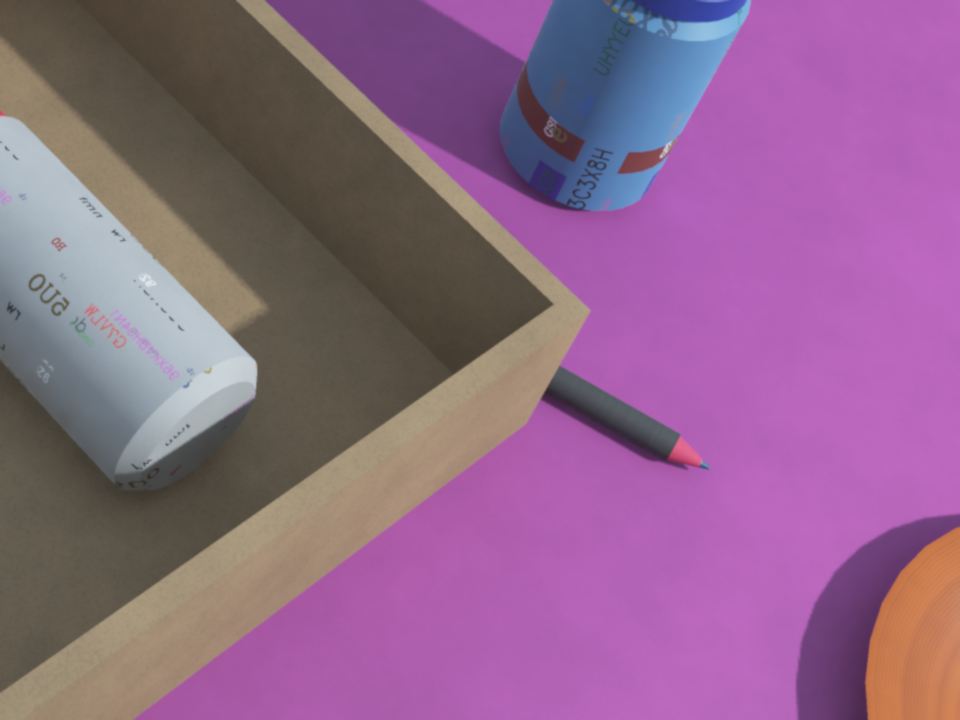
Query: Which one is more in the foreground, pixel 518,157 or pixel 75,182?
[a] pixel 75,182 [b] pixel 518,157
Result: [a] pixel 75,182
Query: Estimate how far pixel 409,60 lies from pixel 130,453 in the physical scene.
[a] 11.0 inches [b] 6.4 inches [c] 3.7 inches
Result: [a] 11.0 inches
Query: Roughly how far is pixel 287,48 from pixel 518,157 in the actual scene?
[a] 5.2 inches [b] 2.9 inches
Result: [a] 5.2 inches
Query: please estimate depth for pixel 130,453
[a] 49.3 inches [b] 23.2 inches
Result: [b] 23.2 inches
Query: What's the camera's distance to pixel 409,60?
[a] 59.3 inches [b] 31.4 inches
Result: [b] 31.4 inches
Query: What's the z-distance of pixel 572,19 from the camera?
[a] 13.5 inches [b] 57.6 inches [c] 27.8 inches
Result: [c] 27.8 inches
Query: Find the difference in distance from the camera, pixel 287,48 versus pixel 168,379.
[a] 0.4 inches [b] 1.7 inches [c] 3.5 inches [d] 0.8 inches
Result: [c] 3.5 inches
